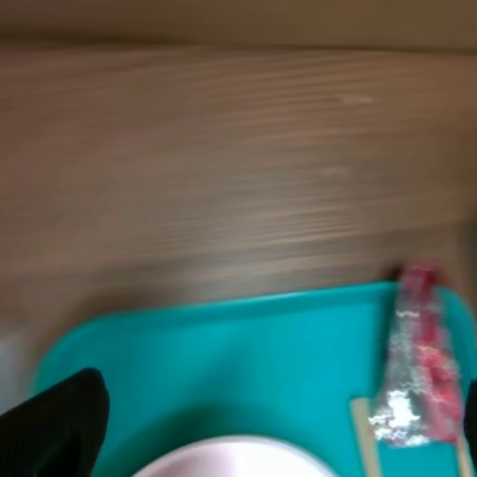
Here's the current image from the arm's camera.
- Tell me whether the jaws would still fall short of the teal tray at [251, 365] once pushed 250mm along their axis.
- No.
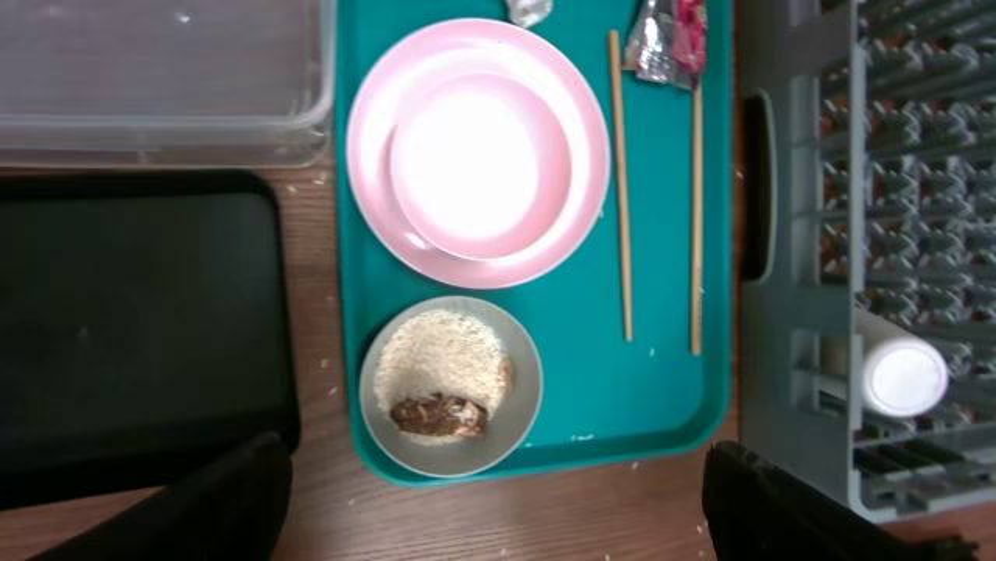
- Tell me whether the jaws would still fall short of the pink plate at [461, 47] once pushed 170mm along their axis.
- Yes.
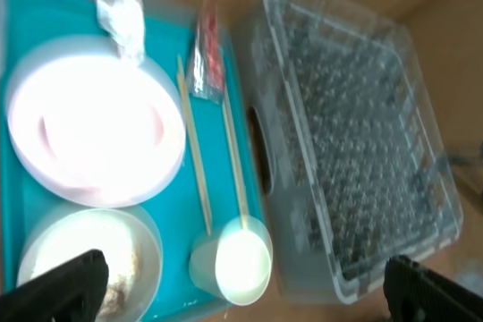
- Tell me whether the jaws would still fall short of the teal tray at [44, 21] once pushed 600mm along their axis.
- No.
